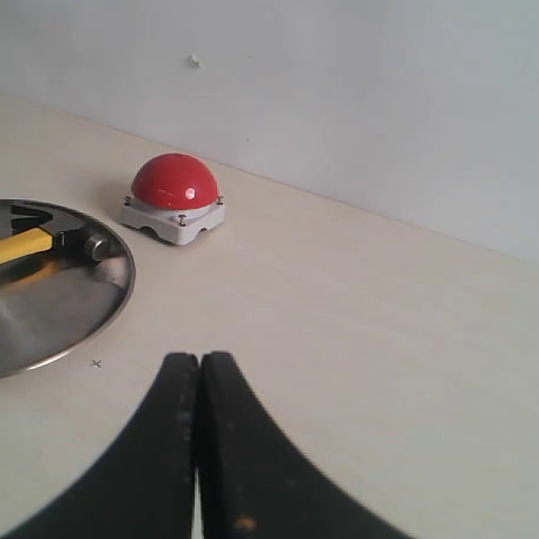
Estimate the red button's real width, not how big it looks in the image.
Roughly 3.3 inches
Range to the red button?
Roughly 23.0 inches
